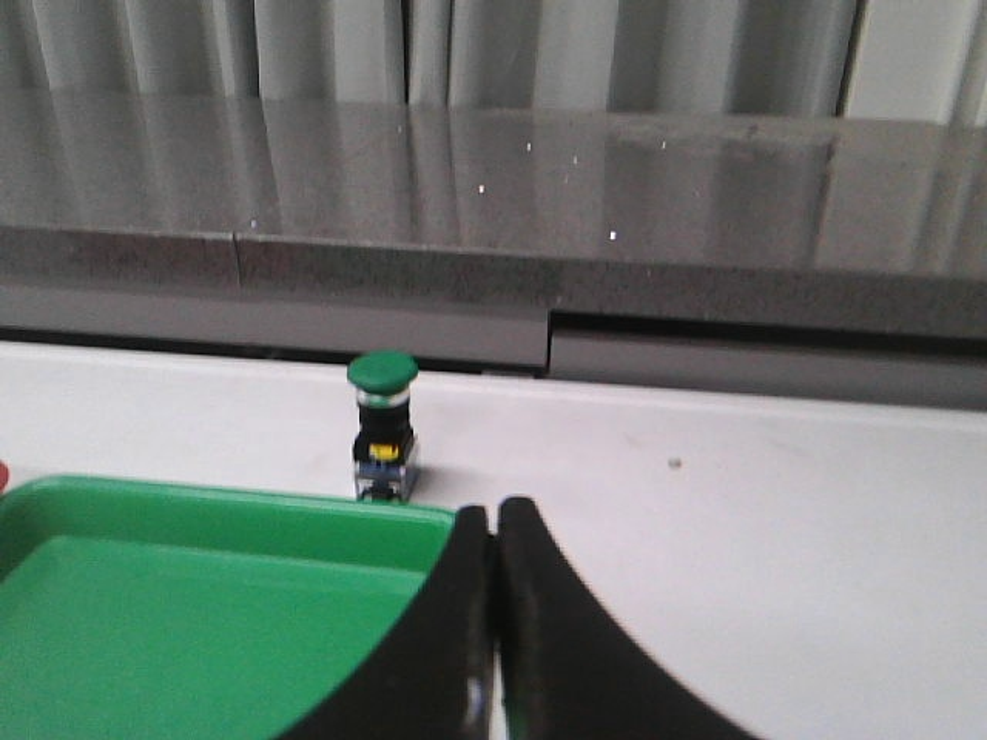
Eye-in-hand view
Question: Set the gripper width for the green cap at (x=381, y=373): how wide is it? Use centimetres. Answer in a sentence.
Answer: A grasp on the green cap at (x=381, y=373) requires a jaw opening of about 3.6 centimetres.

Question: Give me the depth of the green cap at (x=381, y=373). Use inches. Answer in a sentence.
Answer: The camera sees the green cap at (x=381, y=373) at a depth of 15.7 inches.

